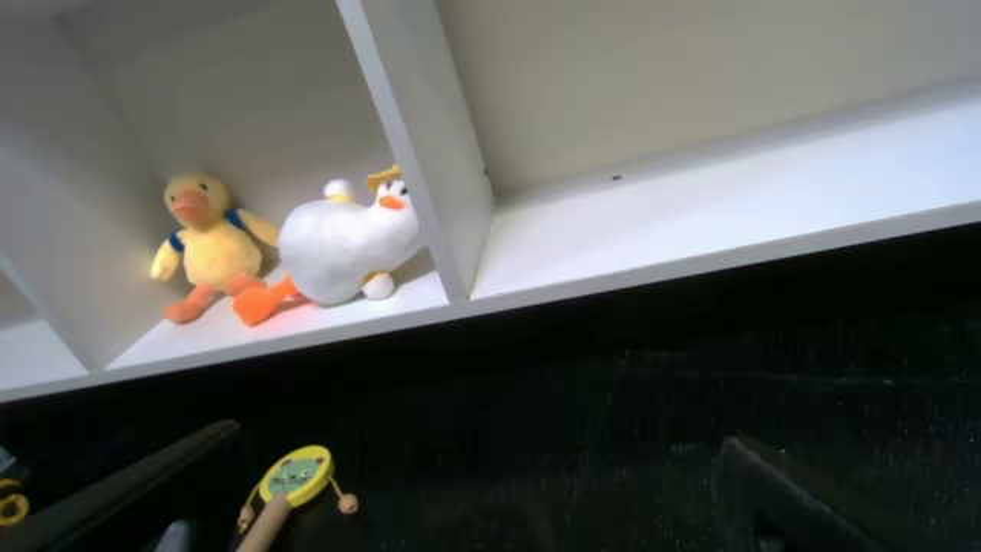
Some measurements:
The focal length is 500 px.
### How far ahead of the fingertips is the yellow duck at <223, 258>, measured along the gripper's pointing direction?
approx. 323 millimetres

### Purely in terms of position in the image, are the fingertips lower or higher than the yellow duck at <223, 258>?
lower

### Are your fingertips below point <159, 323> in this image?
yes

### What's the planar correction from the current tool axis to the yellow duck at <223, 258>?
242 millimetres to the left, 120 millimetres down

